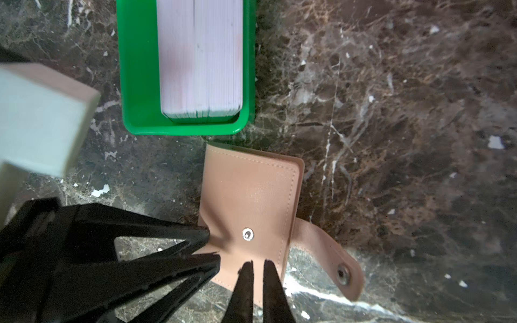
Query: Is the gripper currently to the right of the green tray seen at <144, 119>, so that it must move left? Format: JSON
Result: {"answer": true}
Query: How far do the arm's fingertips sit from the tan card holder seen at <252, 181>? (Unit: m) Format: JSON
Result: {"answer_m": 0.050}
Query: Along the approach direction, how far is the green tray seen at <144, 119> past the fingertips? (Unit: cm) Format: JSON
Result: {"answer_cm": 6.7}
